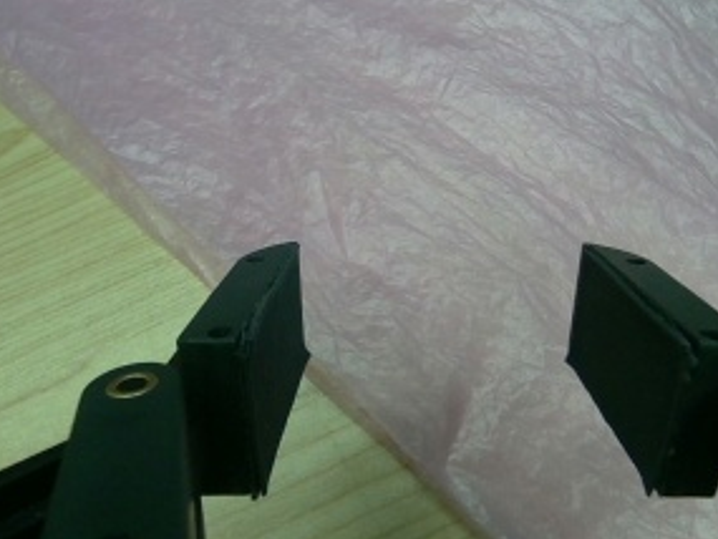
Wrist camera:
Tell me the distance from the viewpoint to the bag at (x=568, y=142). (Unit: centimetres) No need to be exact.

About 17 centimetres.

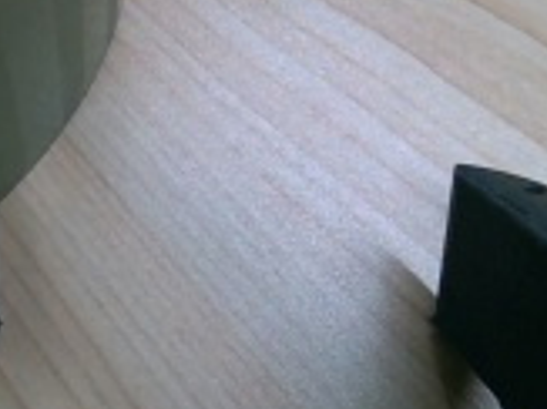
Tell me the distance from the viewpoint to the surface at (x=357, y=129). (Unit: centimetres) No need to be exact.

About 12 centimetres.

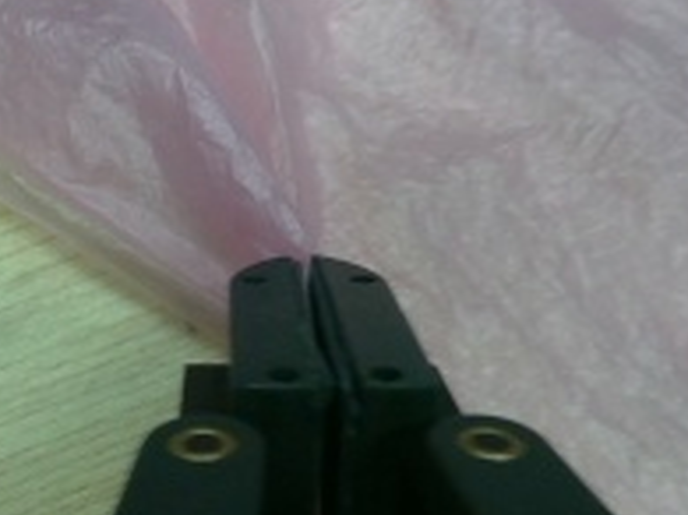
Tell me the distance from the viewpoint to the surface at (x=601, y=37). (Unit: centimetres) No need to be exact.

About 15 centimetres.

